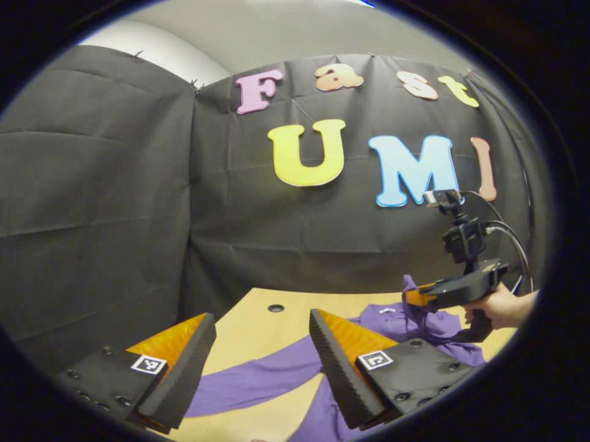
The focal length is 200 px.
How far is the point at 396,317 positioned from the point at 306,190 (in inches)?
25.84

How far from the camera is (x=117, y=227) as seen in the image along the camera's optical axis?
58.6 centimetres

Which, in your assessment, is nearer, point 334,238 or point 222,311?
point 334,238

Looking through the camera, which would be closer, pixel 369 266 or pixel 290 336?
pixel 290 336

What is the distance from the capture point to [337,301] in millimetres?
674

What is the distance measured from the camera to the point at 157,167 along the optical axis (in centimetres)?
80.8

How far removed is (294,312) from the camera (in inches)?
23.63

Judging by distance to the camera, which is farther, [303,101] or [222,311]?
[222,311]

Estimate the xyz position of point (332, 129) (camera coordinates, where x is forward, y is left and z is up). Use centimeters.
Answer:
(80.3, -18.7, 46.8)

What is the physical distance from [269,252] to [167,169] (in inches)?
29.77

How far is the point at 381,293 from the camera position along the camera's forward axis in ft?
2.405

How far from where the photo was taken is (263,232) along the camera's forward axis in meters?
0.883

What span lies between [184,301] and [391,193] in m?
1.237

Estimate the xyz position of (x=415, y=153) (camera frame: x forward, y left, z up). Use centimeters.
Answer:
(66.9, -52.3, 31.5)

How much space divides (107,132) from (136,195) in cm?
40.3

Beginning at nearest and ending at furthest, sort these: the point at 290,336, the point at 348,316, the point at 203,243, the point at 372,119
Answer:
the point at 290,336
the point at 348,316
the point at 372,119
the point at 203,243

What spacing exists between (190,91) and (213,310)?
1769mm

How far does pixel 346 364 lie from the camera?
70 millimetres

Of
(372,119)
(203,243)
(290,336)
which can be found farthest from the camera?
(203,243)

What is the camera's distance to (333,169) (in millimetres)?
808

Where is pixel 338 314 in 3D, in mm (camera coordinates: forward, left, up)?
(581, -161, -350)

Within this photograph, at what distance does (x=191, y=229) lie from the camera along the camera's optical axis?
1.012 metres

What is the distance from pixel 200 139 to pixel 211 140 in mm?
97
